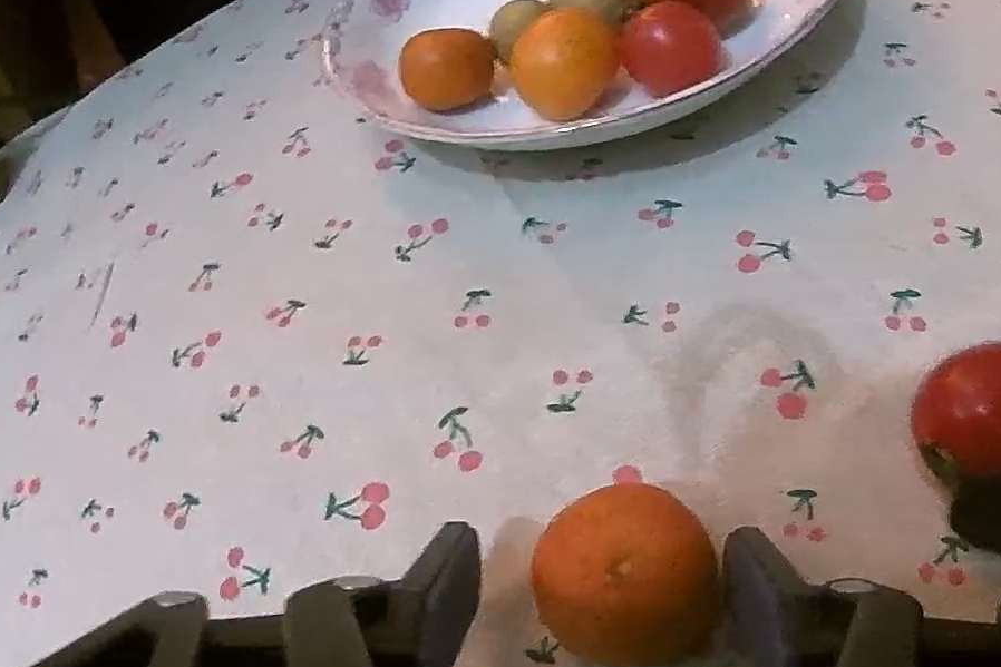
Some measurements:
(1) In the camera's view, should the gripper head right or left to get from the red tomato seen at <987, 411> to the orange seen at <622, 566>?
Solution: Left.
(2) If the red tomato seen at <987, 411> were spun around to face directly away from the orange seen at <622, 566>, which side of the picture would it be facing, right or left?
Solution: Right.
